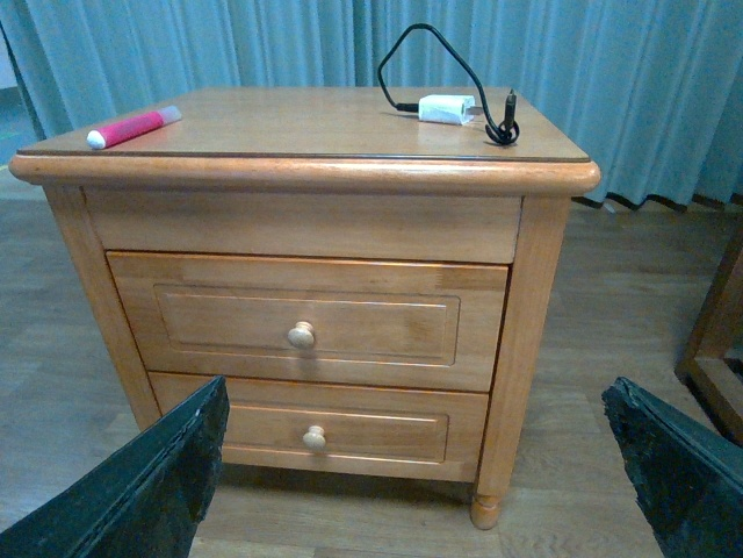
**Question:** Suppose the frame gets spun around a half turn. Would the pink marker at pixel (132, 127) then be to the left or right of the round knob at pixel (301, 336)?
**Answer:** Right

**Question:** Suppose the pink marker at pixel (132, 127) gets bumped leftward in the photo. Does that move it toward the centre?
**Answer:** No

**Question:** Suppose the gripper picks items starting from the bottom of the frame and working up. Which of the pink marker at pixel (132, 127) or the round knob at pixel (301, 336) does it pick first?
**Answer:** The round knob

